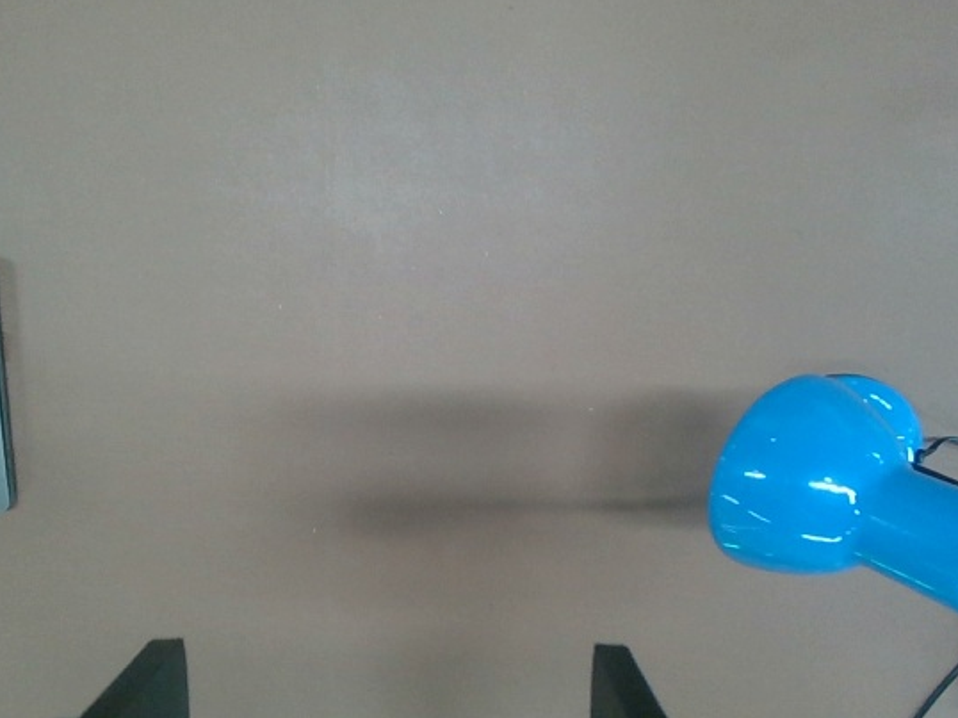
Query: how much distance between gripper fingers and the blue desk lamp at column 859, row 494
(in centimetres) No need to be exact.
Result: Around 27 cm to the blue desk lamp at column 859, row 494.
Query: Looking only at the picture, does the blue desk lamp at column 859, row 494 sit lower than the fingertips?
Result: No.
